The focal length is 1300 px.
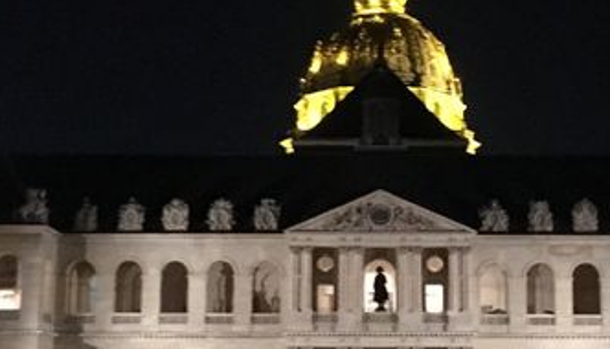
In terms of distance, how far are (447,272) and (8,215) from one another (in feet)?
81.7

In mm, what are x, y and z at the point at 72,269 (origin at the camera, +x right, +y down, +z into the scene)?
(-13484, 5523, 76250)

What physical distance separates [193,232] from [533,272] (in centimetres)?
2023

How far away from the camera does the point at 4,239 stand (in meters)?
72.4

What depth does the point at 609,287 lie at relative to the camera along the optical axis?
73864 mm

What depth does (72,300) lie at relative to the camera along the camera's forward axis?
7680cm

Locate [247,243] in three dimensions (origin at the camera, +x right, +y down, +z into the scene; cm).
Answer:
(-332, 398, 7496)

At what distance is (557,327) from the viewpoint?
73.5 meters

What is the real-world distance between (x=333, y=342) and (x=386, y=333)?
305 centimetres

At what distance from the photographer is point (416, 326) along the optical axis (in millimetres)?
72636

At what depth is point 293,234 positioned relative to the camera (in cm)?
7350

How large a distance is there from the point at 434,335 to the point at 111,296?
61.2ft

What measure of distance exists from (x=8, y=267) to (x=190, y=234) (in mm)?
10383

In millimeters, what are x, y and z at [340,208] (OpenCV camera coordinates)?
(2032, 1926, 73383)

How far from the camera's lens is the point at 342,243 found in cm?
7329

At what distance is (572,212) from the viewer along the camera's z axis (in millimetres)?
75609

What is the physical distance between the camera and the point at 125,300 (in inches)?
3110

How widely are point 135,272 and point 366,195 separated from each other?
15.2 metres
